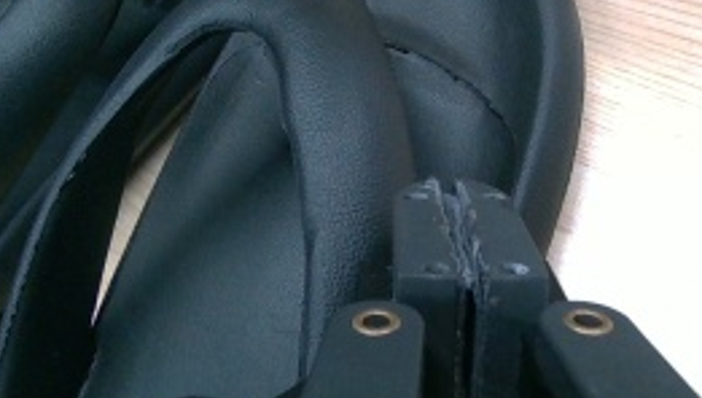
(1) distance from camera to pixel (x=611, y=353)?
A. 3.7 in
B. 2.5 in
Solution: B
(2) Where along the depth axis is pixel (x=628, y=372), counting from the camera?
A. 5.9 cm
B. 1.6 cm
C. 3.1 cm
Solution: A
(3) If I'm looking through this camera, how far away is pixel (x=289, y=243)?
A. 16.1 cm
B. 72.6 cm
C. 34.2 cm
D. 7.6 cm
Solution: A
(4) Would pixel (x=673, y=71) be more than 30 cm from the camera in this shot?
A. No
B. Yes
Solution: A
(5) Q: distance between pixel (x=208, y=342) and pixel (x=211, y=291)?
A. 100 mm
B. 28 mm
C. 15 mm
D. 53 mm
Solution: C
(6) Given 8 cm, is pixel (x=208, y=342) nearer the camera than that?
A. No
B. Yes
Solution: A
